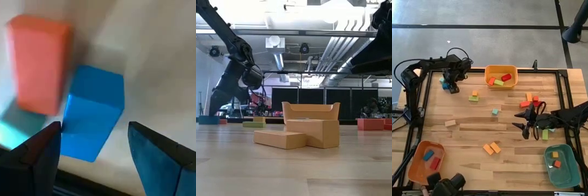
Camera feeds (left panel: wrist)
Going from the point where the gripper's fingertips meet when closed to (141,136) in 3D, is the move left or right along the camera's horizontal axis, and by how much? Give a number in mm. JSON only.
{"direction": "right", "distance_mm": 22}

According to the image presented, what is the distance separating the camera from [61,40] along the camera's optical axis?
8.9 centimetres

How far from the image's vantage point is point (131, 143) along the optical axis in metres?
0.10

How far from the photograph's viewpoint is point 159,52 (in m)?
0.11

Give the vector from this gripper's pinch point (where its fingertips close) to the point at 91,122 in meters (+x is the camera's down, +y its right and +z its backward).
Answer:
(-0.005, -0.003, 0.005)

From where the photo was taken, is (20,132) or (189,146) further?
(189,146)

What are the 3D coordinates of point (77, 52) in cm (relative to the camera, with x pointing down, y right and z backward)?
(-2.9, -1.3, -11.1)

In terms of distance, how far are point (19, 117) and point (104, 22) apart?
0.09m

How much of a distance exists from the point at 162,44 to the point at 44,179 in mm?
91

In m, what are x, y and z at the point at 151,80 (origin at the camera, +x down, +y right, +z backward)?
(-0.011, 0.034, -0.119)

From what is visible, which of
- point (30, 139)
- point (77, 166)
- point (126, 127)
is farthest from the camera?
point (77, 166)

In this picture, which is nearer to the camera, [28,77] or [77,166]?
[28,77]

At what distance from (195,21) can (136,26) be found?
1.12 inches

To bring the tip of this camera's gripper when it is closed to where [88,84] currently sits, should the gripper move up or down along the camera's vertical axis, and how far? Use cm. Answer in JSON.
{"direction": "up", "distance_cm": 2.8}

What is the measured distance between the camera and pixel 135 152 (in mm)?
97

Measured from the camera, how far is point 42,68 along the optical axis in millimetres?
100

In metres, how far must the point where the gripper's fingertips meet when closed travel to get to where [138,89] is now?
0.04

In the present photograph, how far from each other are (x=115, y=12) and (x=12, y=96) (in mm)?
106

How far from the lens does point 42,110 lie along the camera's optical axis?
12.5 centimetres

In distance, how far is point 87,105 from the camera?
98mm

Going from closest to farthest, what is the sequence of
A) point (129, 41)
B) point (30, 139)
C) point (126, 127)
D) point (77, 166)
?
point (30, 139) < point (129, 41) < point (126, 127) < point (77, 166)

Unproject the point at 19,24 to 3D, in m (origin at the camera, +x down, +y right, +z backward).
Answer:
(-0.038, -0.040, -0.088)

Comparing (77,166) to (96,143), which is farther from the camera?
(77,166)

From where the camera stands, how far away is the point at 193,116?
136 millimetres

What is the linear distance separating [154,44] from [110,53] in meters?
0.03

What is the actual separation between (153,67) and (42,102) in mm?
76

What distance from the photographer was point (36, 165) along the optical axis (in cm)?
5.9
